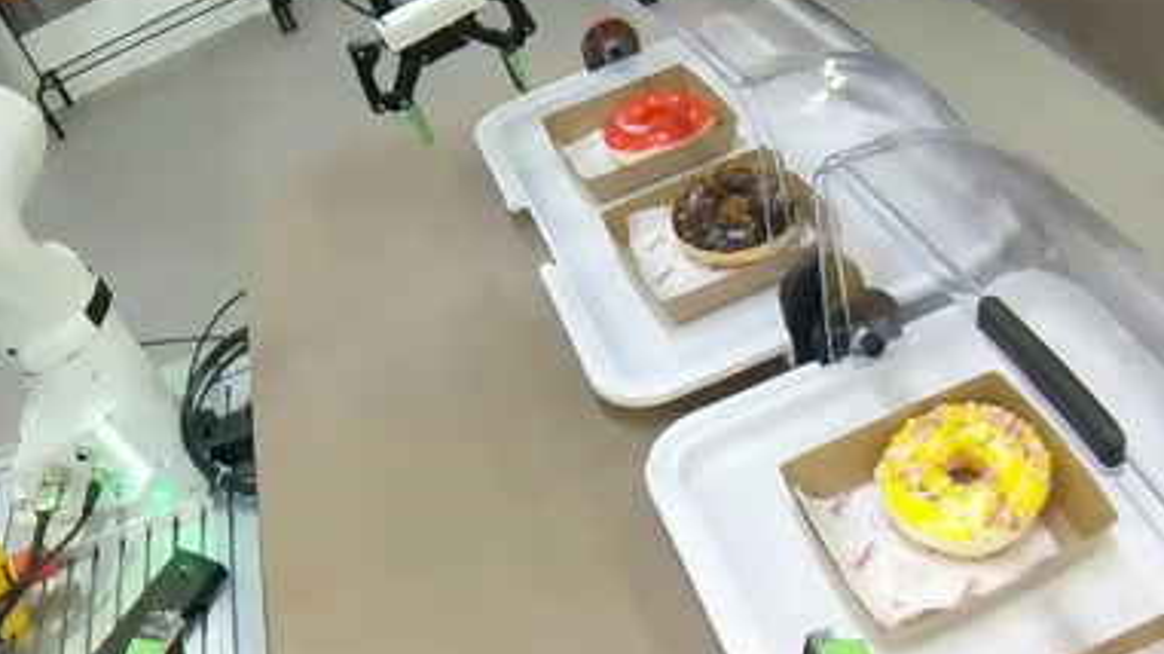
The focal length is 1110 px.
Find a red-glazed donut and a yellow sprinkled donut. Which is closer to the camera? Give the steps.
Red-glazed donut: at (661, 120), depth ~ 90.2 cm
Yellow sprinkled donut: at (966, 472), depth ~ 54.5 cm
Depths: 54.5 < 90.2
Answer: yellow sprinkled donut
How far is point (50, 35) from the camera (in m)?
4.199
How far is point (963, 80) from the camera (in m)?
2.382
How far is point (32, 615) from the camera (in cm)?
98.1
